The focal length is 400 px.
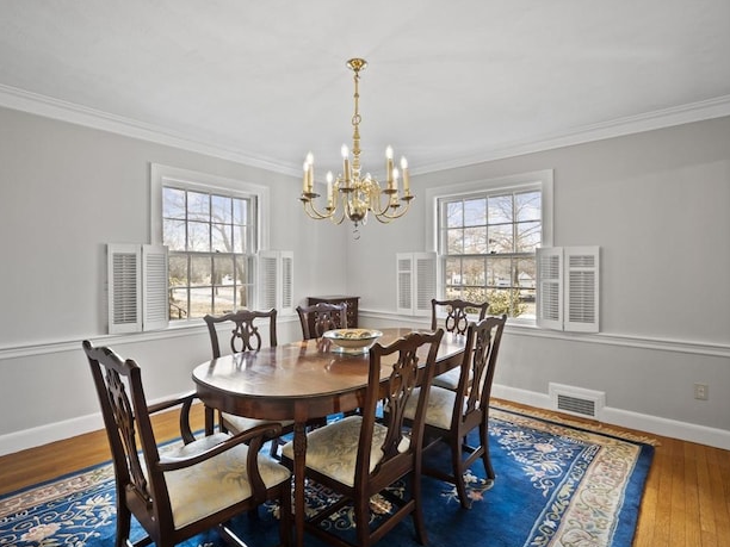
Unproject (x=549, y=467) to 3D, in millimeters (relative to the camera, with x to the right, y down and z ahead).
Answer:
(1223, 1291, 2681)

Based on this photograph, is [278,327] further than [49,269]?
Yes

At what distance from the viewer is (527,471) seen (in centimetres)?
263

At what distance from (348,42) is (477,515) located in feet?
8.78

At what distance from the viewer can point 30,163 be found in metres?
2.91

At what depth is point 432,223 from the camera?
4.60m

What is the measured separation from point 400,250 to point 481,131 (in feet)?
5.57

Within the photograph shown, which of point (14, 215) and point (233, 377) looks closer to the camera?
point (233, 377)

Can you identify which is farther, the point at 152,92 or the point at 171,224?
the point at 171,224

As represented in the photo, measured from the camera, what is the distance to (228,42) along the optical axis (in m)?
2.22

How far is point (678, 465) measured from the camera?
2.73 metres

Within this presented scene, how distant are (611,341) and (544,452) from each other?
122 cm

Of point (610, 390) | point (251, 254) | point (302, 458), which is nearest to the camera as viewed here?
point (302, 458)

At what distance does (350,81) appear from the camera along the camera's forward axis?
2.68 meters

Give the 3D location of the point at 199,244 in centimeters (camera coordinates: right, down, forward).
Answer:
(-164, -28, 398)

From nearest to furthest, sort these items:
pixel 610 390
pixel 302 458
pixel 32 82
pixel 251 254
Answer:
1. pixel 302 458
2. pixel 32 82
3. pixel 610 390
4. pixel 251 254

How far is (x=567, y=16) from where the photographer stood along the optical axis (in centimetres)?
202

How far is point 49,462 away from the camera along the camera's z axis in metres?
2.71

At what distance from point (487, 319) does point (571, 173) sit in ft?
7.04

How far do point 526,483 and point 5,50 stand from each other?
4024 mm

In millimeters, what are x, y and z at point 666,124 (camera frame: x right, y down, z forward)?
(2375, -1176, 3201)

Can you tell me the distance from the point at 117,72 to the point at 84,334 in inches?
78.4

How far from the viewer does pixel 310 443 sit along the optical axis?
1964mm
